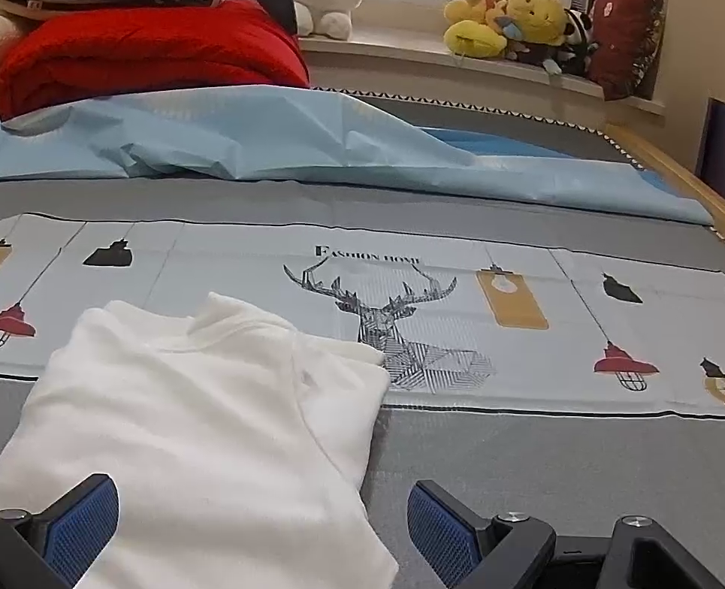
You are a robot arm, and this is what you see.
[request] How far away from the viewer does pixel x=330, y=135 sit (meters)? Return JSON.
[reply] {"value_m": 0.852}
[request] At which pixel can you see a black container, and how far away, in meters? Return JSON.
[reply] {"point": null, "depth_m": null}
